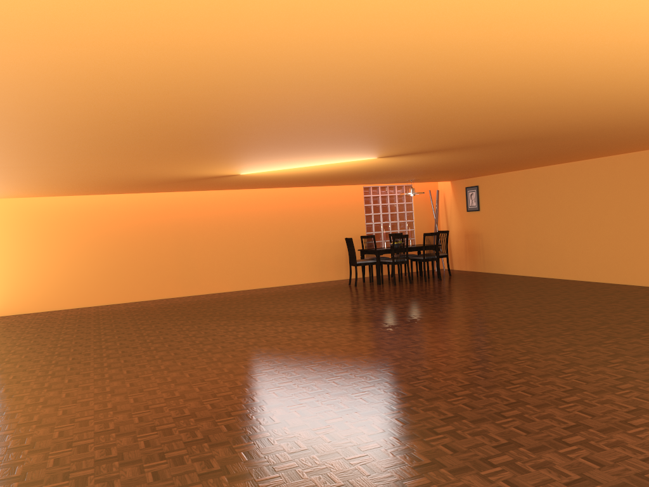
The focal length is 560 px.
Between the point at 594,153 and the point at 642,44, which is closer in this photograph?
the point at 642,44

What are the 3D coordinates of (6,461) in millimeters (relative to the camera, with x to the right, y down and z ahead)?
(-1569, 1073, 2769)

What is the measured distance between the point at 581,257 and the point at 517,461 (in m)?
6.39

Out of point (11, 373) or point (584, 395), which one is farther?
point (11, 373)

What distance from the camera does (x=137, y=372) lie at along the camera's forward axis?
14.4 ft

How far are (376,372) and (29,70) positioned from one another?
2816 mm

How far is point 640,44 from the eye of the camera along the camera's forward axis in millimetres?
2308

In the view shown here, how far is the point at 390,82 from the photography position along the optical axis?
2.66 metres

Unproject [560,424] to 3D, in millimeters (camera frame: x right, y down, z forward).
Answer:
(1167, 894, 2778)

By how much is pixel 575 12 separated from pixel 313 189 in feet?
27.6

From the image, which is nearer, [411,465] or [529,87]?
[411,465]

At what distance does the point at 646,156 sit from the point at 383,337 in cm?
443

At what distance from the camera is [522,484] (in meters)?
2.20

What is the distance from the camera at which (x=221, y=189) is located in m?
9.10

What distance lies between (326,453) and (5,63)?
208 centimetres

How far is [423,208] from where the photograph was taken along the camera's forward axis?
11.1 m

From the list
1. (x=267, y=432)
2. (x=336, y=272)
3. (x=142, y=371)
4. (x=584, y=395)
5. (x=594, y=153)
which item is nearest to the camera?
(x=267, y=432)

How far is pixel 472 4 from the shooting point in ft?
5.73

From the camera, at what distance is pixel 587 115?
4033 millimetres

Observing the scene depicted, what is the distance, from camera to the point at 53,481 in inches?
98.4

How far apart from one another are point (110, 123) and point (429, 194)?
28.3ft

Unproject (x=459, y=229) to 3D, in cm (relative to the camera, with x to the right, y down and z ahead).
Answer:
(257, -26, 1069)

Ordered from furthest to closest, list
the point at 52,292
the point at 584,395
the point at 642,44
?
the point at 52,292
the point at 584,395
the point at 642,44
